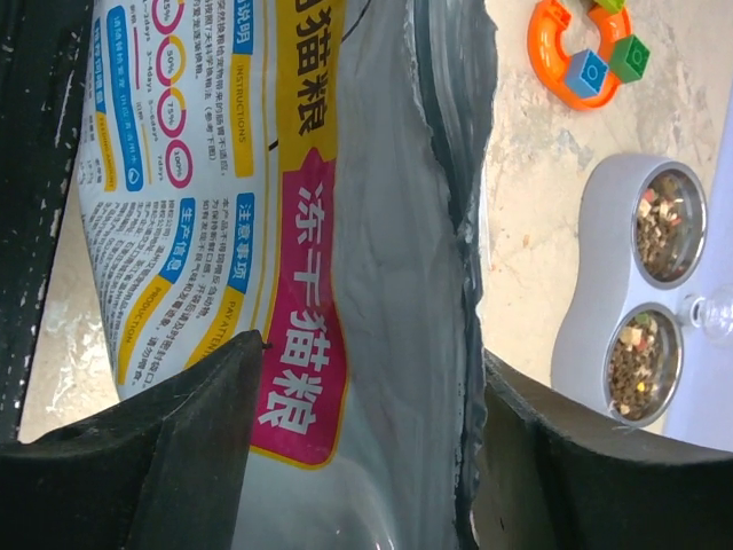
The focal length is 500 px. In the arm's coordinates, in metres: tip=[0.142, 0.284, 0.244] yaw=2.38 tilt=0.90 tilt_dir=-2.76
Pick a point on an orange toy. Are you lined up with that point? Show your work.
Orange toy: at (552, 65)
Going straight down, the gripper lands at: (196, 312)
Error right in the image ≈ 0.326 m
Error up in the image ≈ 0.228 m
Image right, in the arm's axes = (cos(yaw), sin(yaw)) = (cos(2.38), sin(2.38)) = (-0.724, 0.690)
Image up, in the arm's axes = (-sin(yaw), cos(yaw)) = (-0.690, -0.724)
Move = error right * image right + error up * image up = 0.326 * (-0.724, 0.690) + 0.228 * (-0.690, -0.724) = (-0.393, 0.060) m
Goal = tip + move = (0.142, 0.284) + (-0.393, 0.060) = (-0.251, 0.344) m
Distance to move = sqrt((-0.393)^2 + 0.060^2) = 0.398 m
Lined up (within 0.02 m)? 0.398 >= 0.02, so no
